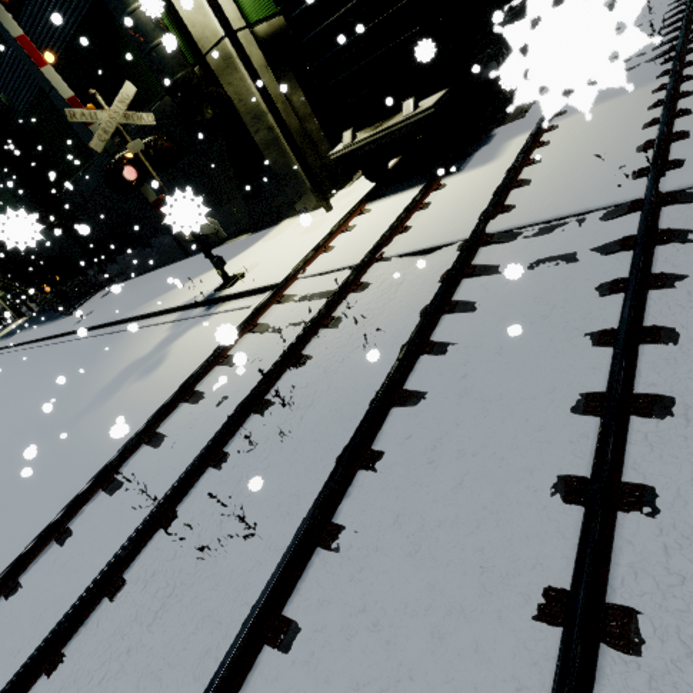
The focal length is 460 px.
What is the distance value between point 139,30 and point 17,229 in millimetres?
11796

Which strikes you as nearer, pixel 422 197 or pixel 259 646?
pixel 259 646

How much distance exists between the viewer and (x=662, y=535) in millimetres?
2766

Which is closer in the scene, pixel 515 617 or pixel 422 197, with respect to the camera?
pixel 515 617

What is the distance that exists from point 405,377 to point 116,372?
31.2 ft

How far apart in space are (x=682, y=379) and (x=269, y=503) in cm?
370

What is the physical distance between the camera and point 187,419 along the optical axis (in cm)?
711

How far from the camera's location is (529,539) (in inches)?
122

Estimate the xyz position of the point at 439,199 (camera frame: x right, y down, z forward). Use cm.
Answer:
(178, -288, 891)

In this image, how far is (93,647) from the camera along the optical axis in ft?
14.3

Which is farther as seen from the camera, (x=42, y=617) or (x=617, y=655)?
(x=42, y=617)

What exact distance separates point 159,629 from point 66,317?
23.8m

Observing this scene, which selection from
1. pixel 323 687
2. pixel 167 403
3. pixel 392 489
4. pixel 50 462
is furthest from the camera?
pixel 50 462

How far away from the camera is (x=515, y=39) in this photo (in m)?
0.68

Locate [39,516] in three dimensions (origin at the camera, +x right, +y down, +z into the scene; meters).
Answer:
(-5.10, 2.80, 7.41)

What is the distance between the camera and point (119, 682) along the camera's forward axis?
396 cm

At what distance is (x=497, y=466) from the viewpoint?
3.68 m

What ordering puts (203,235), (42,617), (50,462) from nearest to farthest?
(42,617) → (50,462) → (203,235)

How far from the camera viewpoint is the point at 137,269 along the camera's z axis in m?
22.0

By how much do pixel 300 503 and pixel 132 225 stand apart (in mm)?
18936

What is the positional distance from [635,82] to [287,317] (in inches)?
306

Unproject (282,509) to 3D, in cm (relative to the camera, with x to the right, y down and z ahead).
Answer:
(-64, 157, 446)

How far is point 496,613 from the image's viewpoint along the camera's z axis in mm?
2854
